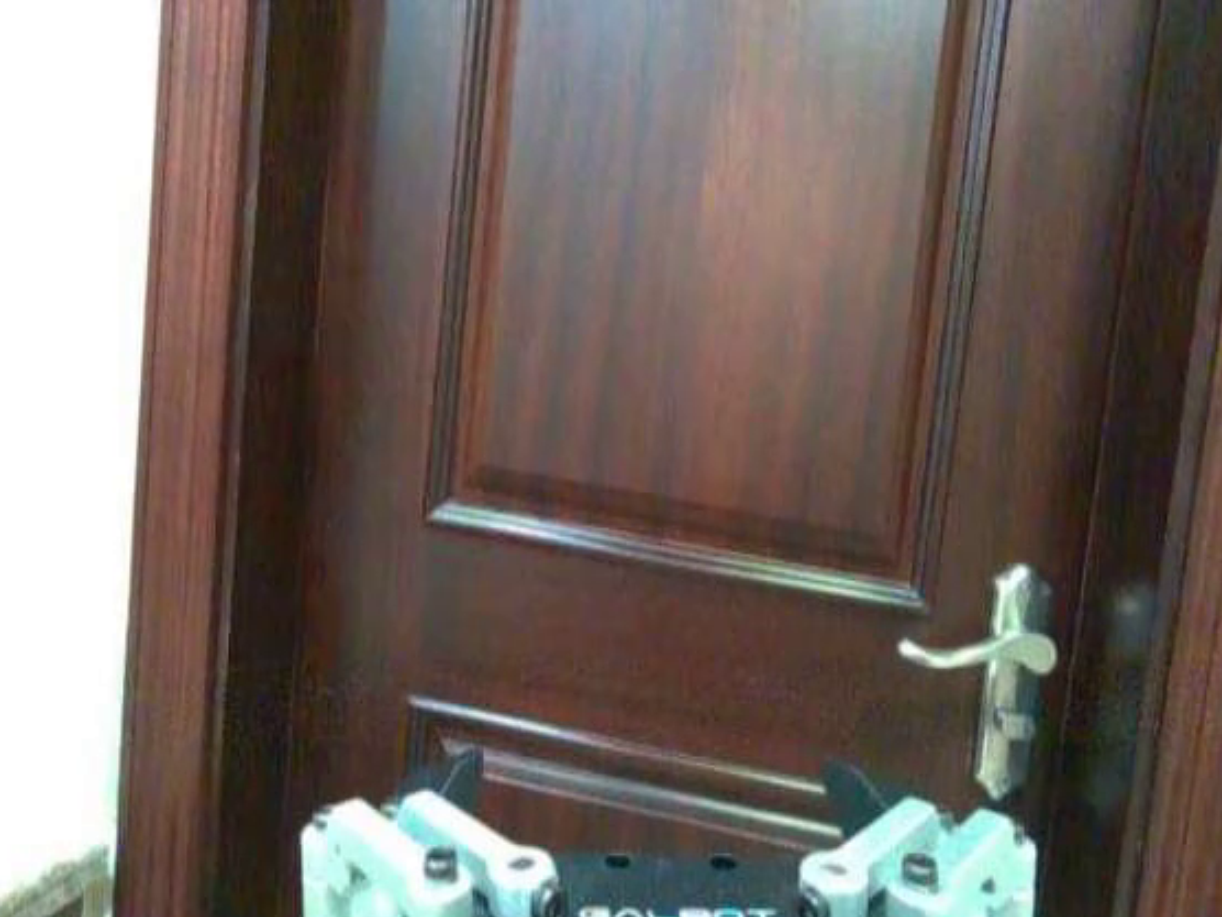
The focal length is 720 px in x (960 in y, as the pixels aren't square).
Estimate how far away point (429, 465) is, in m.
0.63
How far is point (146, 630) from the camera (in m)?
0.54
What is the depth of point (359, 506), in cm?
63.5
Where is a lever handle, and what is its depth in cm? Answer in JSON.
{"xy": [1031, 649], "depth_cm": 53.6}
